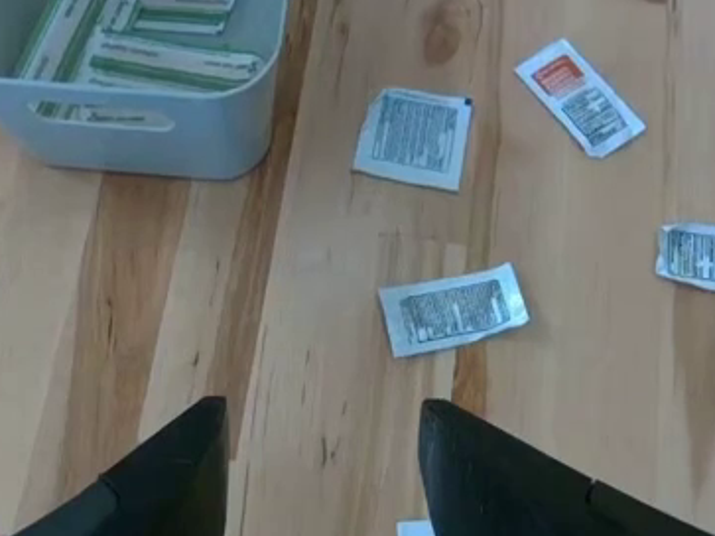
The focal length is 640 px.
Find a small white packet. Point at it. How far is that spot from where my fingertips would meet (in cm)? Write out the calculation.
Where the fingertips would meet: at (333, 433), depth ≈ 11.0 cm
Small white packet: at (560, 77), depth ≈ 31.3 cm
Forward = object depth - fingertip depth = 31.3 - 11.0 = 20.3 cm
Right of the fingertips ≈ 13.1 cm
Down from the fingertips ≈ -13.9 cm
Straight-line distance = √(forward² + right² + down²) = √(20.3² + 13.1² + (-13.9)²) = 27.9 cm
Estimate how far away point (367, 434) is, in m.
0.27
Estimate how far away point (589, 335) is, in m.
0.28
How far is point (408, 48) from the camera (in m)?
0.32
